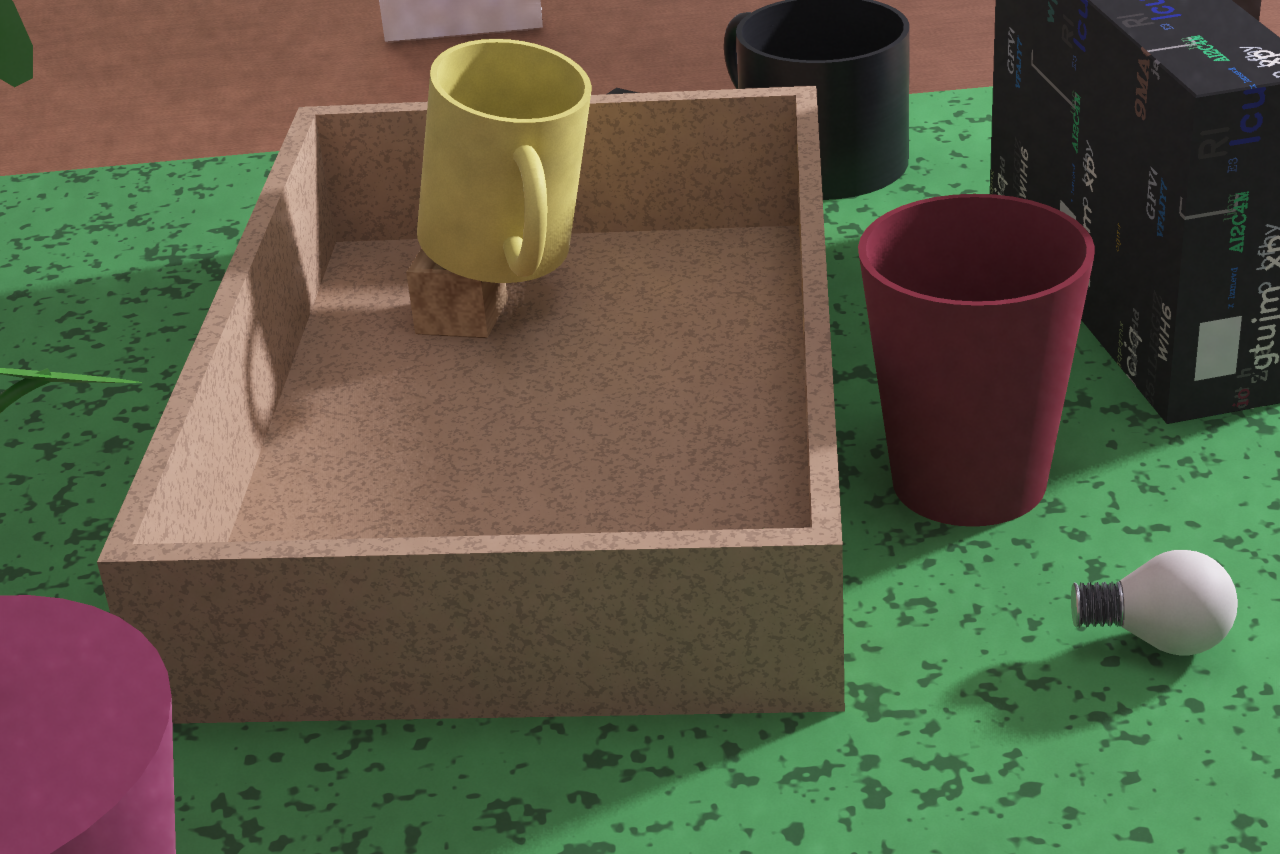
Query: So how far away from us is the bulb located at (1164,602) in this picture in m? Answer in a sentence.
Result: The estimated depth of the bulb located at (1164,602) from the camera is 0.734 meters.
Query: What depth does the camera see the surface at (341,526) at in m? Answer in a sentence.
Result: The photo places the surface at (341,526) at a depth of 0.853 meters.
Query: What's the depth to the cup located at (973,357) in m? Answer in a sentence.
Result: The distance from the camera to the cup located at (973,357) comes out to 0.773 meters.
